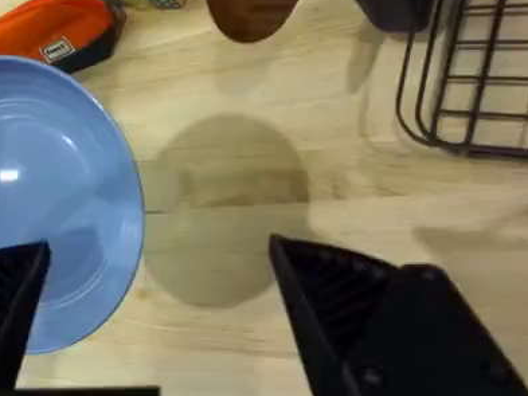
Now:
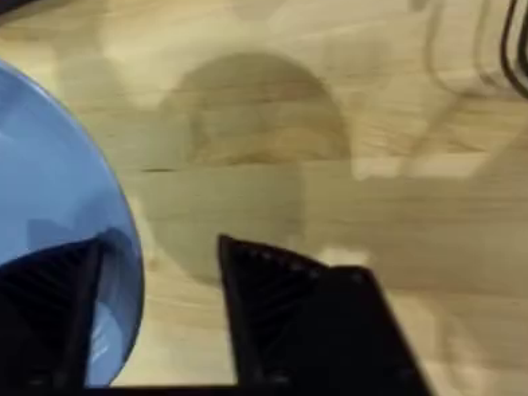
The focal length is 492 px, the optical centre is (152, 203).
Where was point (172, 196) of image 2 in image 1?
[163, 234]
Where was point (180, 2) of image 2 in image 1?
[177, 81]
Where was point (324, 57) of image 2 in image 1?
[286, 124]
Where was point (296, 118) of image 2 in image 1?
[264, 170]
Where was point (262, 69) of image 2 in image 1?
[239, 132]
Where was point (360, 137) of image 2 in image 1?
[314, 185]
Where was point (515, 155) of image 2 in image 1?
[427, 198]
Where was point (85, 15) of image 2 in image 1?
[99, 89]
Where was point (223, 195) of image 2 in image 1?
[205, 232]
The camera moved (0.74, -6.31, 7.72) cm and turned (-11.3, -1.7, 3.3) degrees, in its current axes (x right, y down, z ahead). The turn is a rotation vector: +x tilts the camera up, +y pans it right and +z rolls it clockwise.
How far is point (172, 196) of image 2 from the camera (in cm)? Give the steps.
Match in image 1: (163, 234)
Lens distortion: small
Corrected for the turn = (163, 234) rotated by (11.3, 1.7, -3.3) degrees = (177, 135)
Shift in y = 135 − 196 = -61 px
Pixels from centre = 135 − 203 = -68 px
Depth = (focal length × move down − pixels from centre × move ahead) / shift = (492 × (-6.31) − (-68) × 7.72) / (-61) = (-3104.52 − (-524.96)) / (-61) = -2579.56 / (-61) = 42.3 cm
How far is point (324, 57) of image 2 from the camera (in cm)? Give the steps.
Match in image 1: (286, 124)
Lens distortion: small
Corrected for the turn = (286, 124) rotated by (11.3, 1.7, -3.3) degrees = (302, 10)
Shift in y = 10 − 57 = -47 px
Pixels from centre = 10 − 203 = -193 px
Depth = (focal length × move down − pixels from centre × move ahead) / shift = (492 × (-6.31) − (-193) × 7.72) / (-47) = (-3104.52 − (-1489.96)) / (-47) = -1614.56 / (-47) = 34.4 cm
